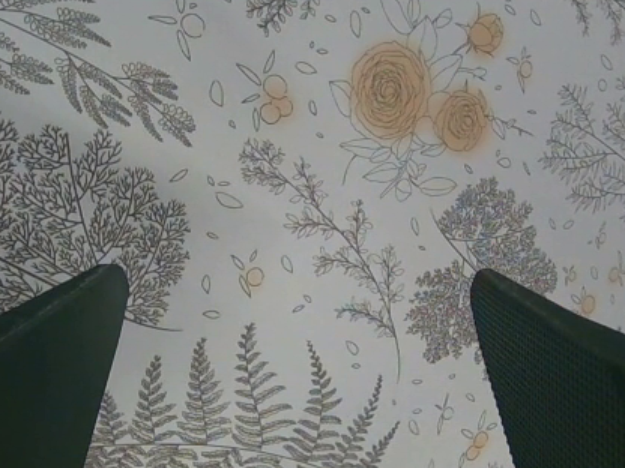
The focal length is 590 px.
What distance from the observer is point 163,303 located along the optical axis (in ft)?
0.694

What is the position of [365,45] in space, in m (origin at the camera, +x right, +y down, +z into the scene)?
(0.021, -0.074, 0.229)

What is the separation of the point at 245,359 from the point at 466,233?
0.117 meters

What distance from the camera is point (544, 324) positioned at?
10.7 cm

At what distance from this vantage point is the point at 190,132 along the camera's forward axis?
20.3 cm

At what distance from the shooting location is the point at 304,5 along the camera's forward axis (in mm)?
213

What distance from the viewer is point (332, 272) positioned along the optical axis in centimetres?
24.3

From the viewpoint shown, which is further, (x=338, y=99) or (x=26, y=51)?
(x=338, y=99)

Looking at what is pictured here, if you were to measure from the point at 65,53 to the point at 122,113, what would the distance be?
0.025m

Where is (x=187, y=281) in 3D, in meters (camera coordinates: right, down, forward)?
(-0.046, 0.017, 0.214)

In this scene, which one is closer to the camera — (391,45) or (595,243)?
(391,45)

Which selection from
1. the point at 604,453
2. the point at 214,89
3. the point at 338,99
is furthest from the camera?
the point at 338,99

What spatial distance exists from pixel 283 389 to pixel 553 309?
150mm

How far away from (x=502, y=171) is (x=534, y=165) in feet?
0.068

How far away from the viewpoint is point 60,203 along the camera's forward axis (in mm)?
188

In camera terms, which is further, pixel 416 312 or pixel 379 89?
pixel 416 312

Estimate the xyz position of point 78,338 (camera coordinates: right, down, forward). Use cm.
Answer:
(-4.8, 2.2, 12.1)

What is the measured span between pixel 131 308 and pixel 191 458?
0.222 ft

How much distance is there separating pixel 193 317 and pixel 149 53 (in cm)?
9.5

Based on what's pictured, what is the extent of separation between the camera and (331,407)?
25.8 centimetres

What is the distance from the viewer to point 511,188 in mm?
282

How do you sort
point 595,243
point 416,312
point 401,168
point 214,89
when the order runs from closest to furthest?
1. point 214,89
2. point 401,168
3. point 416,312
4. point 595,243

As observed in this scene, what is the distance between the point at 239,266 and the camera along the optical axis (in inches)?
8.77
